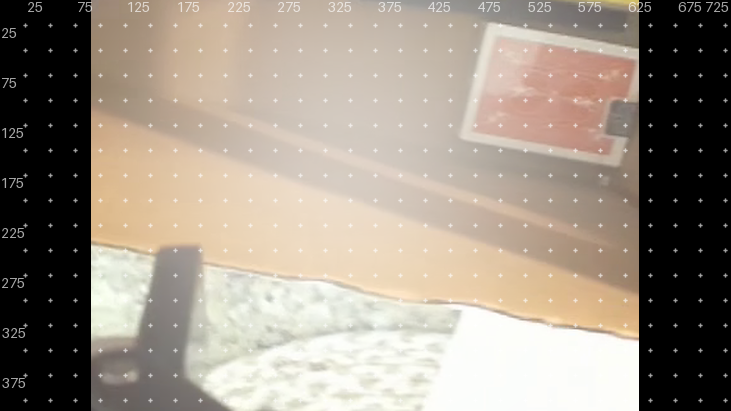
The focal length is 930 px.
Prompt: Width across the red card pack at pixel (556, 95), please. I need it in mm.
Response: About 66 mm.

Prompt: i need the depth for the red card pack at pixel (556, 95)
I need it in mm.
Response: About 514 mm.

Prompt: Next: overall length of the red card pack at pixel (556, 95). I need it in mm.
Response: About 94 mm.

